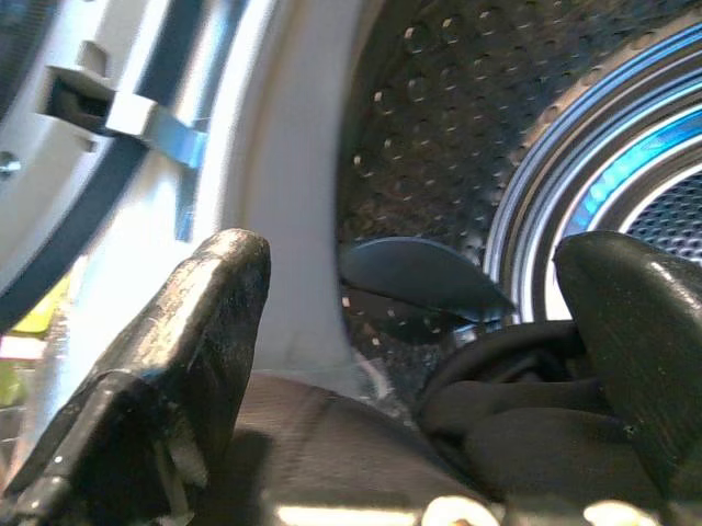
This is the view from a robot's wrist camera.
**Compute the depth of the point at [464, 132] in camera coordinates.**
47.2 cm

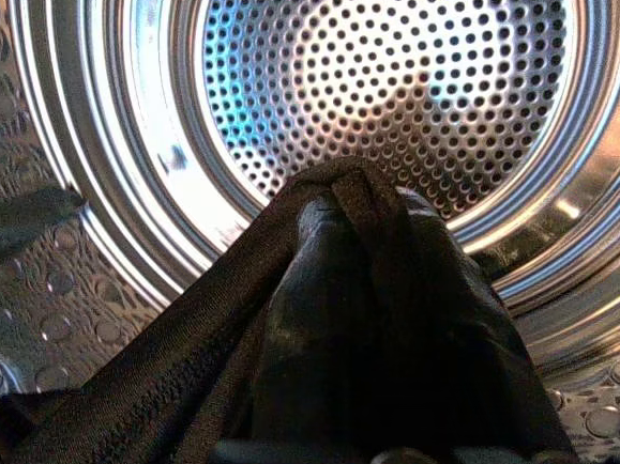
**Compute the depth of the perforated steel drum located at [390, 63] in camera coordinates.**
38.2 cm

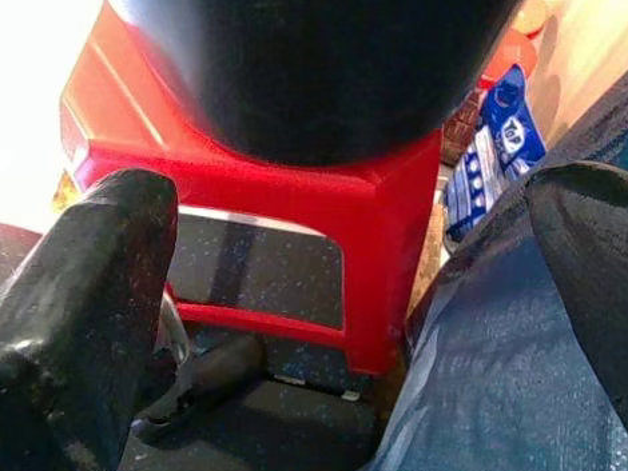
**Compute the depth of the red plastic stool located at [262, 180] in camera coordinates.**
34.2 cm

